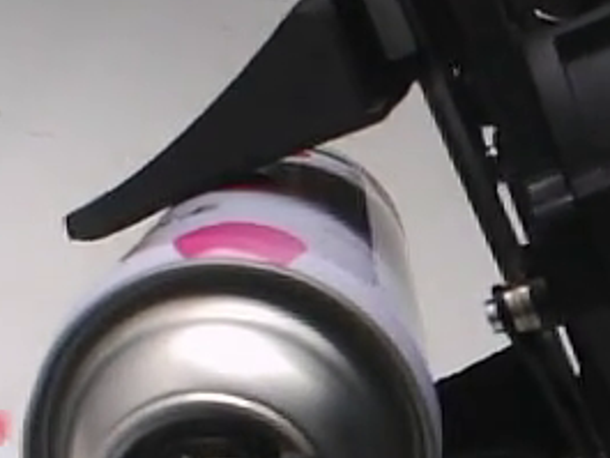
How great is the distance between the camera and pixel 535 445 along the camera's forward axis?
20.3cm

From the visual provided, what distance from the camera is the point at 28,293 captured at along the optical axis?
0.46 m

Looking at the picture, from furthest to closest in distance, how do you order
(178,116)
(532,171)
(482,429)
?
(178,116), (482,429), (532,171)

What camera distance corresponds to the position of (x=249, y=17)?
74.0 cm

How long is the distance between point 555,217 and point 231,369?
5.8 centimetres

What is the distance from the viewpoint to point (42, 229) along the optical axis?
0.50 metres

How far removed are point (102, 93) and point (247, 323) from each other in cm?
48.7

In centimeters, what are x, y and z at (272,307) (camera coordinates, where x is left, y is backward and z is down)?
(0.4, -14.5, 1.0)

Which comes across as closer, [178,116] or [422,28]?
[422,28]

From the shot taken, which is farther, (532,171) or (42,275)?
(42,275)

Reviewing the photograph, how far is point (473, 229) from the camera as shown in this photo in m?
0.58

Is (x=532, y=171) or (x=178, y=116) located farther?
(x=178, y=116)

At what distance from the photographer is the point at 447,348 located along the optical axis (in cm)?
48.7

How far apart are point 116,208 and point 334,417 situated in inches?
3.09

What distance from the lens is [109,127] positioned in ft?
1.91

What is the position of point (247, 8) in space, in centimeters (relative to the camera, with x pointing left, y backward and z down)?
(3.8, -75.0, -14.5)

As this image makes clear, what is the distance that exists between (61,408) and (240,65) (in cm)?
54.3

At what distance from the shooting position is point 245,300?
145mm

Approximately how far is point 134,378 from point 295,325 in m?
0.02

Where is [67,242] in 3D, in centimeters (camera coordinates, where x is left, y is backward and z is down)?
(10.3, -49.0, 0.6)

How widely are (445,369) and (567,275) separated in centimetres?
30.5

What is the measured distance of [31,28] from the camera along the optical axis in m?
0.66

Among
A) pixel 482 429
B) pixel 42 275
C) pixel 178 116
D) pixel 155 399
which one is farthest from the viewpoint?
pixel 178 116
